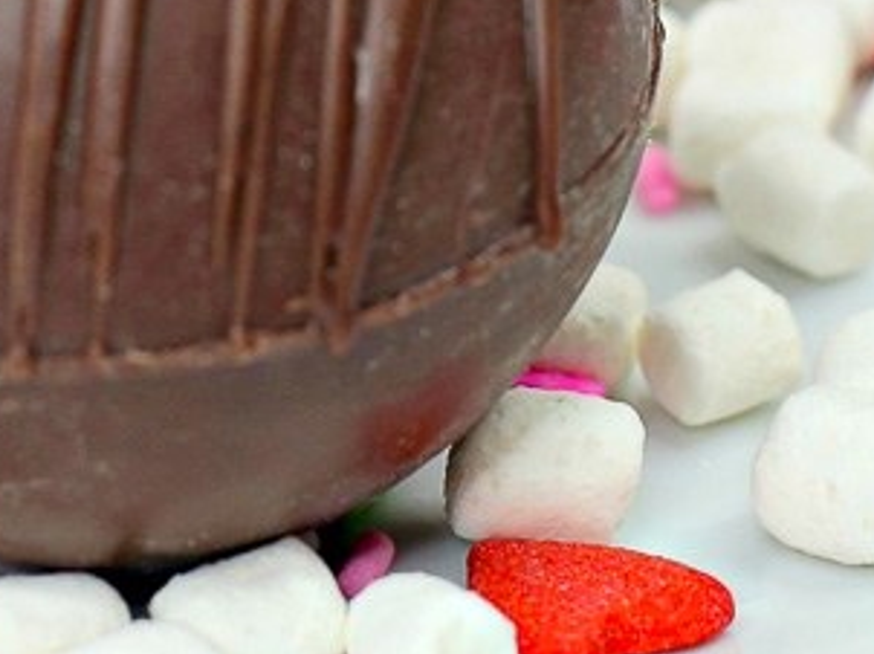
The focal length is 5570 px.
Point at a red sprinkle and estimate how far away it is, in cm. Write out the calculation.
Location: (591, 603)
Opposite edges: (473, 591), (733, 617)
Apparent span = √((733 − 473)² + (617 − 591)²) = 261 px
Actual span ≈ 1.4 cm
Distance from the camera = focal length × actual span / apparent span = 5570 × 1.4 / 261 = 29.9 cm
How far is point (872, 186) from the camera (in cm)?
34.5
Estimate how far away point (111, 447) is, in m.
0.296
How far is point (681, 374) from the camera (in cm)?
32.7
